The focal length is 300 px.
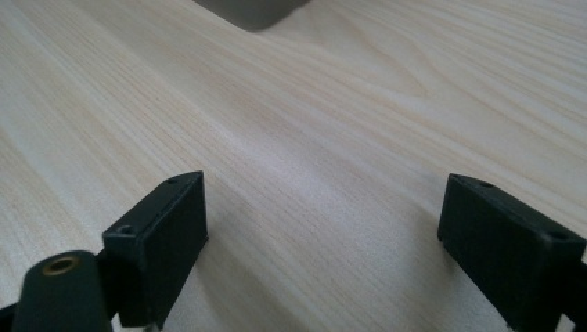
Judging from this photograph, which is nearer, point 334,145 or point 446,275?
point 446,275

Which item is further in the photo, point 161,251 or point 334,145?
point 334,145

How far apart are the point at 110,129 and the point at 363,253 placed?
0.110m

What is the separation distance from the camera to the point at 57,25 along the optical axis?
6.14 inches

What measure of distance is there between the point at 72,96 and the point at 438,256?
0.528ft

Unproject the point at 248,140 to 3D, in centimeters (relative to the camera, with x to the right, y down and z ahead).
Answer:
(-1.8, -1.0, 12.1)

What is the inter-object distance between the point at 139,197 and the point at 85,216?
0.019 metres

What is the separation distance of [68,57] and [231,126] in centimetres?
9.3

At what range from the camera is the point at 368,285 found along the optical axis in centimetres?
9.4

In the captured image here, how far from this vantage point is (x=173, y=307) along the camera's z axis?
91 millimetres

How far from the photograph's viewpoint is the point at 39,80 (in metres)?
0.137

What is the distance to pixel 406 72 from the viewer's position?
0.458 ft

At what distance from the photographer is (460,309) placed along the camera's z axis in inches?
3.57

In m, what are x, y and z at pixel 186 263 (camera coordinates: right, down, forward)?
(-0.027, 0.025, 0.076)

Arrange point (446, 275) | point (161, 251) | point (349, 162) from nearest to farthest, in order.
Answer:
point (161, 251), point (446, 275), point (349, 162)

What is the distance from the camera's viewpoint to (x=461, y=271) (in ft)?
0.316

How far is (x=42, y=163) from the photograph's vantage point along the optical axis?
4.53 inches
